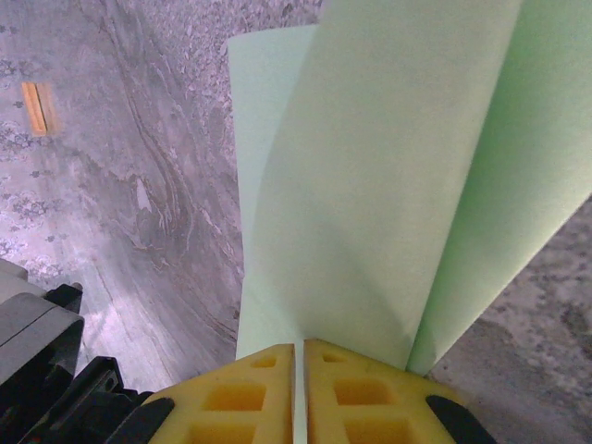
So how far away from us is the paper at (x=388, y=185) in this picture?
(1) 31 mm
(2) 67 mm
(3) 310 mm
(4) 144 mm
(2)
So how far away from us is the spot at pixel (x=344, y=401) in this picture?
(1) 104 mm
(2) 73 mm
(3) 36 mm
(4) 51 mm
(2)
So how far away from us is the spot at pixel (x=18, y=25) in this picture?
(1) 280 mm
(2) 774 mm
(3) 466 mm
(3)
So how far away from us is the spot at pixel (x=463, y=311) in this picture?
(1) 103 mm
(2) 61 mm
(2)
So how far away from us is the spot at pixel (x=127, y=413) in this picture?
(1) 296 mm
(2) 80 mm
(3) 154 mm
(3)
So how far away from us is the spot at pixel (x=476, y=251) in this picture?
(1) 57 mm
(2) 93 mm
(1)
